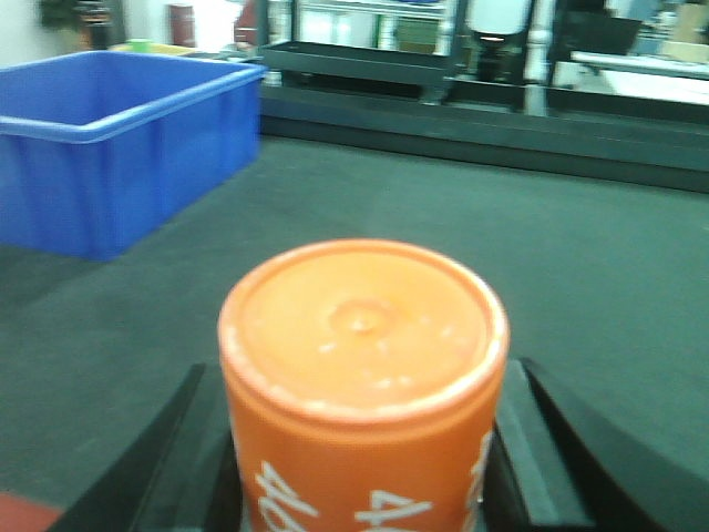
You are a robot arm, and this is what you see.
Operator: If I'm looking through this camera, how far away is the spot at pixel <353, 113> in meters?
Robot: 1.164
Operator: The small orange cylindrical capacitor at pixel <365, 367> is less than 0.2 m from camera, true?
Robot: yes
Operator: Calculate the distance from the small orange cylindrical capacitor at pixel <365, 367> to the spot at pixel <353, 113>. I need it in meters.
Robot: 1.124
